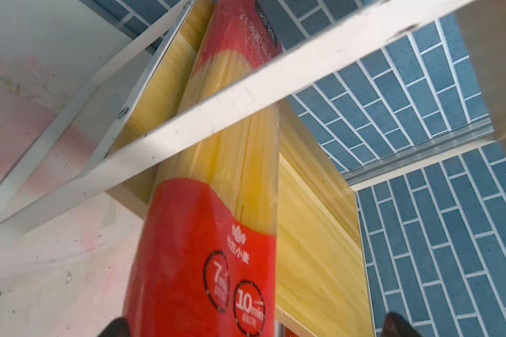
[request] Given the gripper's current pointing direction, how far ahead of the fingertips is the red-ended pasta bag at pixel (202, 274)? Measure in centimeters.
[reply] Roughly 2.6 centimeters
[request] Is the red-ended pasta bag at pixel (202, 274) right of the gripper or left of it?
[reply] Left
